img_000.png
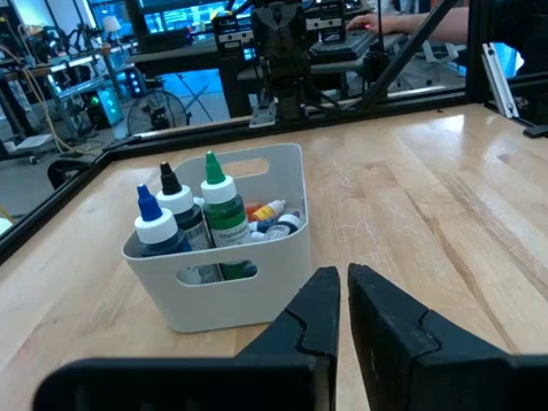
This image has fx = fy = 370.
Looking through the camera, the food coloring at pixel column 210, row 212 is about three hundred six millimetres away.
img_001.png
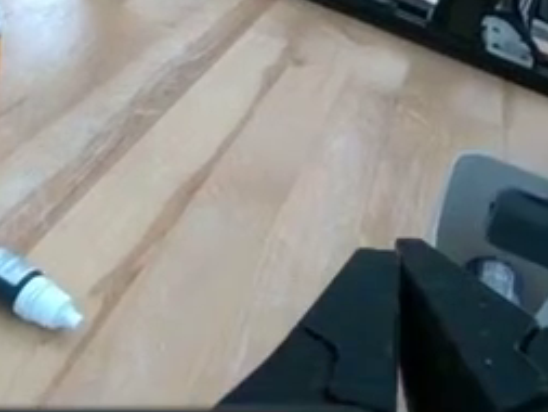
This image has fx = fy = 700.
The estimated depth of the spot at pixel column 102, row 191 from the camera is three hundred seventy-four millimetres.
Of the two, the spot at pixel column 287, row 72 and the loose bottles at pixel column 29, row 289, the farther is the spot at pixel column 287, row 72.
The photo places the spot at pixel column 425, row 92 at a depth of five hundred ninety-six millimetres.
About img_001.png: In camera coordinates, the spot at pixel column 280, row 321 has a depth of three hundred thirty-six millimetres.
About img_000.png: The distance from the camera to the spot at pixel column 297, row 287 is two hundred ninety-one millimetres.
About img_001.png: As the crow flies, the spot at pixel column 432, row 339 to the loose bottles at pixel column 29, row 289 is two hundred thirty-nine millimetres.
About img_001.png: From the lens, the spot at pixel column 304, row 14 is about six hundred fifty-six millimetres away.
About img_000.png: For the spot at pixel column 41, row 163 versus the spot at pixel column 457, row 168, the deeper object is the spot at pixel column 41, row 163.
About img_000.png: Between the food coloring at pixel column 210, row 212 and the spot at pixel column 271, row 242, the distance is seventy-one millimetres.
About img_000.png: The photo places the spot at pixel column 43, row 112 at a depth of four thousand five hundred fifty-six millimetres.
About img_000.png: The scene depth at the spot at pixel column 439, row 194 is four hundred seventeen millimetres.
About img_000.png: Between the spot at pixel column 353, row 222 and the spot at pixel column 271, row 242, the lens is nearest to the spot at pixel column 271, row 242.
